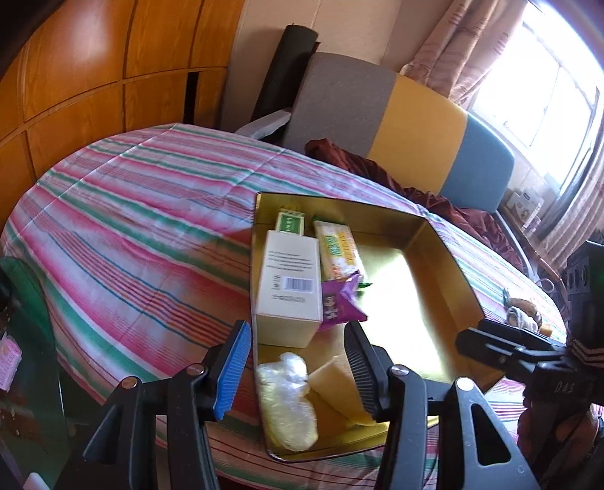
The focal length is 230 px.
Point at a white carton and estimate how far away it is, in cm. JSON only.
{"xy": [288, 300], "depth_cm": 17.2}
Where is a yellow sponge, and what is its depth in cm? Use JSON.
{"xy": [332, 380], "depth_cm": 14.2}
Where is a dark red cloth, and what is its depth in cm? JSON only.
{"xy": [476, 223], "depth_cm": 58.6}
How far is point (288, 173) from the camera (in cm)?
41.6
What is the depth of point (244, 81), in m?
0.98
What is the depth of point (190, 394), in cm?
6.0
